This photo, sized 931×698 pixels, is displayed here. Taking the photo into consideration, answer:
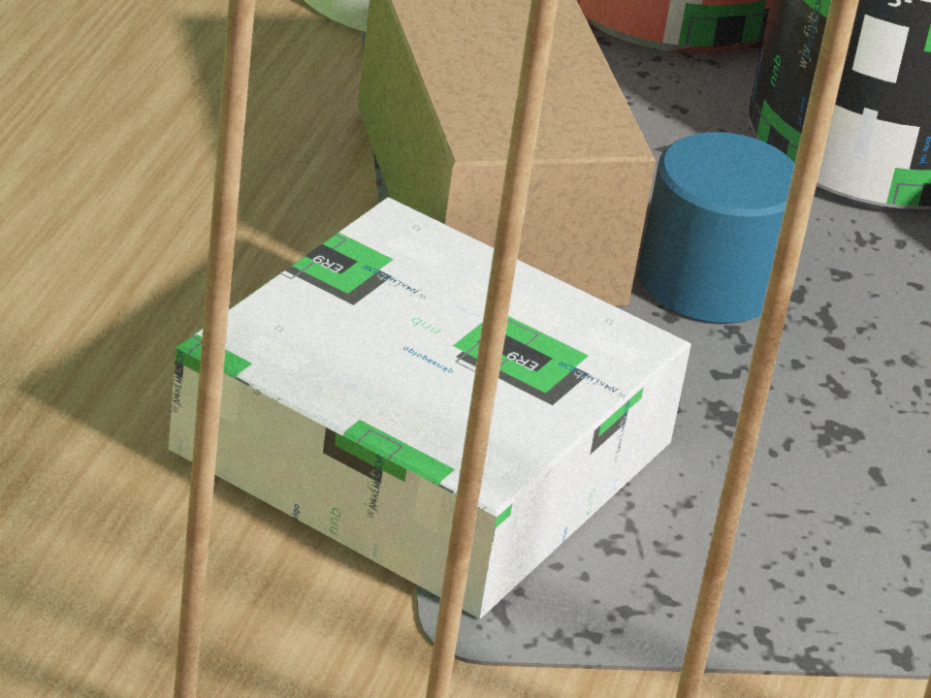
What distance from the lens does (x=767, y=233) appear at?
69.4 centimetres

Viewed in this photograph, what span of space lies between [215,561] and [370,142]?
0.572ft

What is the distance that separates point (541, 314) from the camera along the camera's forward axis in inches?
25.67

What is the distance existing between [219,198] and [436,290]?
18.6 cm

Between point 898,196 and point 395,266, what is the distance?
16.0 cm

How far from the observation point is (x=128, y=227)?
2.345ft

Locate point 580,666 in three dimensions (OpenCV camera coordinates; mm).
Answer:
(24, 67, 605)

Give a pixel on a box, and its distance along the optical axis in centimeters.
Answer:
[395, 396], 62.1 centimeters

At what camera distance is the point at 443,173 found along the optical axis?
26.80 inches

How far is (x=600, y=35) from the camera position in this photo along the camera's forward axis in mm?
816

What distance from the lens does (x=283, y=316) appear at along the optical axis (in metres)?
0.640

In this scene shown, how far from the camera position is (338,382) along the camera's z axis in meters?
0.623

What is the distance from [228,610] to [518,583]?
0.064 metres

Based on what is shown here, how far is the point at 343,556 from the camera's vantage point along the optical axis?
0.625m

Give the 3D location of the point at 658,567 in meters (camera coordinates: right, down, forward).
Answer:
(0.043, 0.048, 0.633)

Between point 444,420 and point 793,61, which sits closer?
point 444,420

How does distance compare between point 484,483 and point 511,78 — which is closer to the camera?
point 484,483
